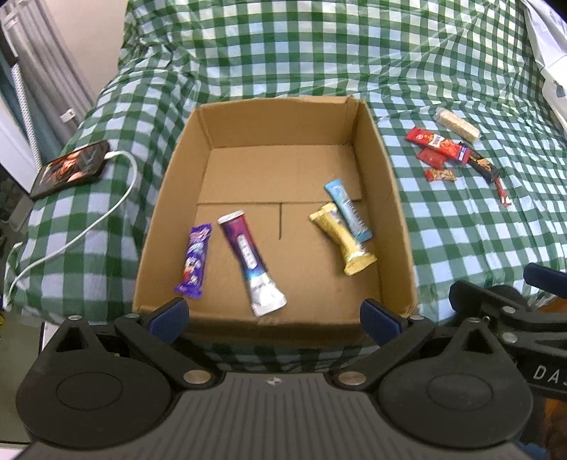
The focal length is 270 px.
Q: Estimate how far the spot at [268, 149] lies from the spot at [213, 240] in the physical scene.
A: 19.9 cm.
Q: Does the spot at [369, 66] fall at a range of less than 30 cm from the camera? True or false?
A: False.
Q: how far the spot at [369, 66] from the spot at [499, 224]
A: 49.1 cm.
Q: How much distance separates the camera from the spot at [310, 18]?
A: 47.7 cm.
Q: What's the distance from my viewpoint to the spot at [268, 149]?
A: 46.0 cm.
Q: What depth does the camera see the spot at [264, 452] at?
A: 3.6 cm.
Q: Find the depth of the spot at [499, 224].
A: 35.9 cm.
